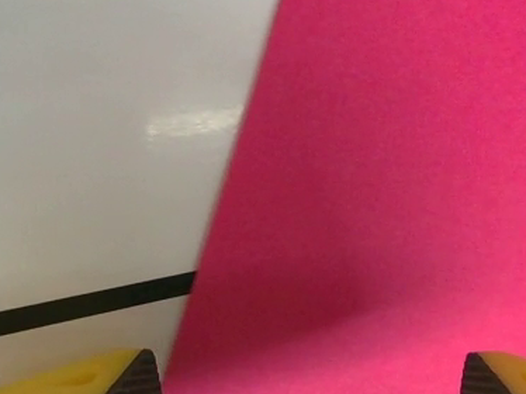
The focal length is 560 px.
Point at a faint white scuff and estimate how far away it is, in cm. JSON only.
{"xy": [184, 124], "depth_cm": 9.4}
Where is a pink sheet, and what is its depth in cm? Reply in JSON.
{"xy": [409, 218], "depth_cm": 11.5}
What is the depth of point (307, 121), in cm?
10.3
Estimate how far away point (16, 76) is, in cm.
8.3
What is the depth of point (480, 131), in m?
0.119
